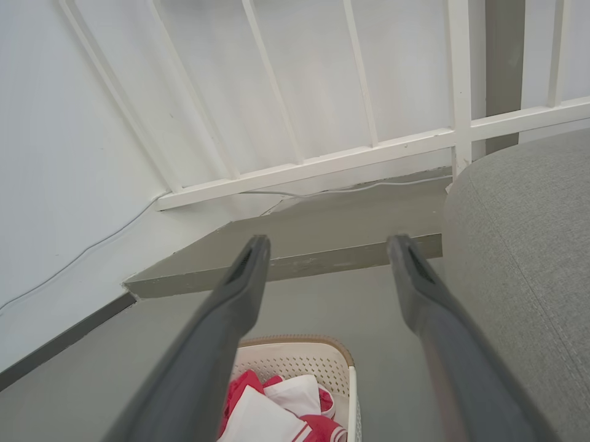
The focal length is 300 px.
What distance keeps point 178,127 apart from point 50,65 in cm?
31.6

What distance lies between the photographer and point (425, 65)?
83.5 centimetres

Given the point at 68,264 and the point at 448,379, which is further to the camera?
the point at 68,264

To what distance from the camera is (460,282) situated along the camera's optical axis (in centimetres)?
36.9

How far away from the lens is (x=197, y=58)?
89.1 cm

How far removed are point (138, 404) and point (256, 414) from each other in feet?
1.646

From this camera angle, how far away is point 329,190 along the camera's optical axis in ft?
3.449

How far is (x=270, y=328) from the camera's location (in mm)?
719

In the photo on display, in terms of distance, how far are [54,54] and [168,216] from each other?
0.490m

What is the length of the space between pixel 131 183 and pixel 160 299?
14.29 inches

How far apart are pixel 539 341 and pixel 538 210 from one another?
0.138m

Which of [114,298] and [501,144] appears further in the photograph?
[114,298]

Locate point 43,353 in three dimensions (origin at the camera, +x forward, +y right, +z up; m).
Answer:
(0.904, -0.725, -0.384)

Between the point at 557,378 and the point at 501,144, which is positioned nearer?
the point at 557,378

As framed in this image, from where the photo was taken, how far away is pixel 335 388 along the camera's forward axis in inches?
20.12

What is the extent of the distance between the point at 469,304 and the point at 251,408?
37.4 centimetres

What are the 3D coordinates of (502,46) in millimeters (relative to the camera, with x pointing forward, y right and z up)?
(740, 553, 468)

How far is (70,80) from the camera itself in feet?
2.490

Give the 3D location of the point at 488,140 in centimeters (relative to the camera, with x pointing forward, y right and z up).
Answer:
(79.9, 54.9, 22.7)

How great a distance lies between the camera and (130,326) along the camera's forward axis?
0.905 meters

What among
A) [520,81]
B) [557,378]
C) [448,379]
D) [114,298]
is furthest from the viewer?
[114,298]

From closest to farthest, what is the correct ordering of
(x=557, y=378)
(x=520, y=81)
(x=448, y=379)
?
(x=448, y=379) → (x=557, y=378) → (x=520, y=81)

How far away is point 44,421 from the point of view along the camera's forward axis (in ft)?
2.351
